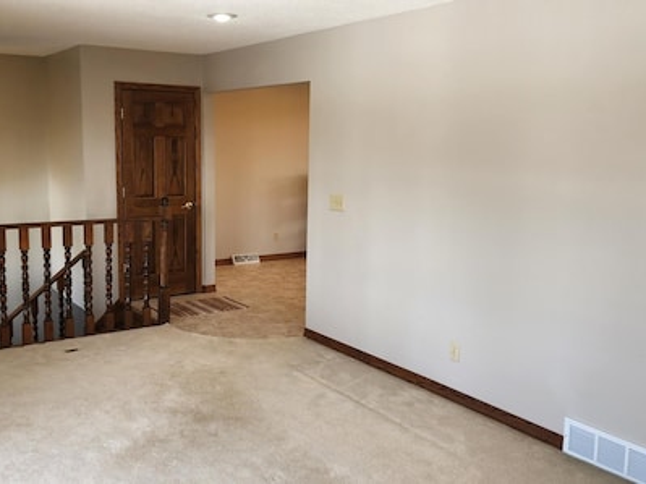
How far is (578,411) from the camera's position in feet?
10.6

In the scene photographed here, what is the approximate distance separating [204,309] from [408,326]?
2231 mm

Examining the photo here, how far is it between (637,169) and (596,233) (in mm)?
338

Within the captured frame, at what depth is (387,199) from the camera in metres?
4.23

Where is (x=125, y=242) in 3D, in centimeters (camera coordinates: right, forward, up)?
(-161, 516, 0)

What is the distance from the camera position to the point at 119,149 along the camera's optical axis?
5.74m

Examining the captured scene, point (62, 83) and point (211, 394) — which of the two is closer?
point (211, 394)

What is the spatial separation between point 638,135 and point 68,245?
380 centimetres

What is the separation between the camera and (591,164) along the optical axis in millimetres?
3089

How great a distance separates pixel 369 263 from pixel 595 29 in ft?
6.49

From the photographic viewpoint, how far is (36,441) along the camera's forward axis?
307cm

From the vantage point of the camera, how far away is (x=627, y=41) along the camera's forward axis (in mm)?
2908

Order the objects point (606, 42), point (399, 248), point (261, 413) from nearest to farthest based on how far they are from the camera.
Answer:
1. point (606, 42)
2. point (261, 413)
3. point (399, 248)

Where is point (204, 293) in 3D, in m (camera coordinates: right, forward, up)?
(-1.18, 6.40, -0.52)

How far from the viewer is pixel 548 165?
328 centimetres

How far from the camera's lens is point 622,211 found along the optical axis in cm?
298

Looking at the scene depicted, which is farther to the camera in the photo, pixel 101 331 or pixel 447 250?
pixel 101 331

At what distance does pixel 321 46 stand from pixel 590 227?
7.72 ft

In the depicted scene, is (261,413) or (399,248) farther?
(399,248)

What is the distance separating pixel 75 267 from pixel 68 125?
4.38 feet

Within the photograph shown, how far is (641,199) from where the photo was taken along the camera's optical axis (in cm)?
291

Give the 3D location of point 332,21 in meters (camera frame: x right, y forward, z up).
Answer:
(0.06, 4.29, 1.45)

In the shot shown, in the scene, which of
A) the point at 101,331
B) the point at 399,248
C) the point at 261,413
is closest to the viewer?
the point at 261,413
